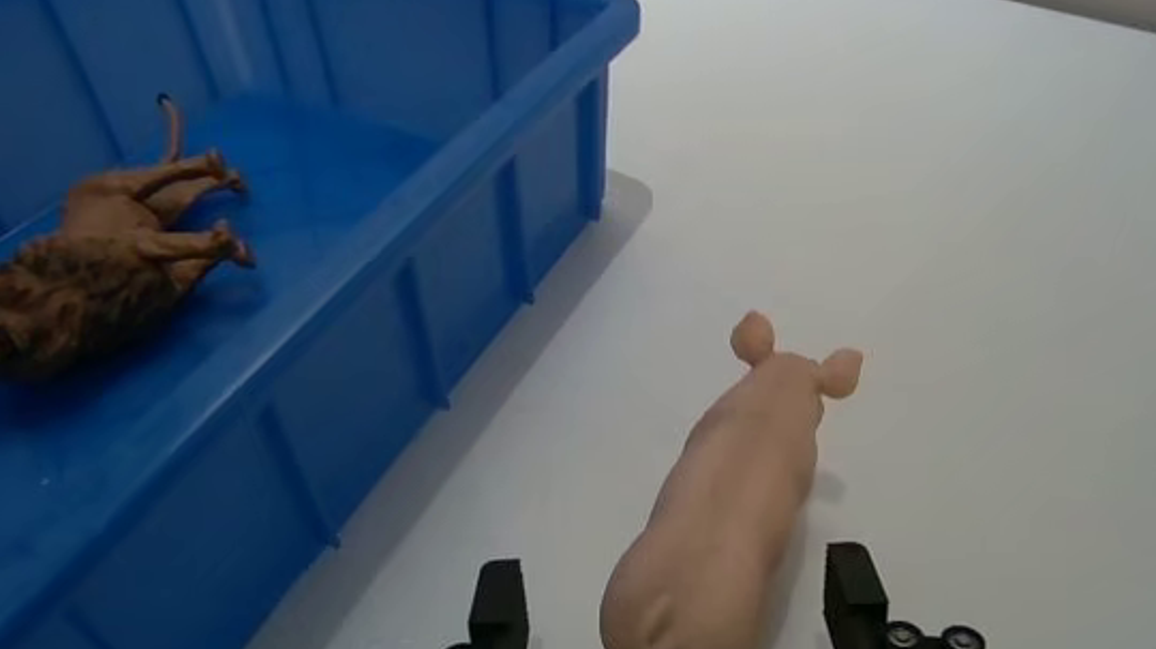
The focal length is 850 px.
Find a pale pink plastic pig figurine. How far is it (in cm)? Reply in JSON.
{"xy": [722, 517], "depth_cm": 15.6}
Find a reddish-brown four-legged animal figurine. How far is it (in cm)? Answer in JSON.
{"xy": [99, 260], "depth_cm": 21.6}
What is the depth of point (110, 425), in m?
0.222
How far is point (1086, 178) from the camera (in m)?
0.323
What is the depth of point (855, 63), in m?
0.377
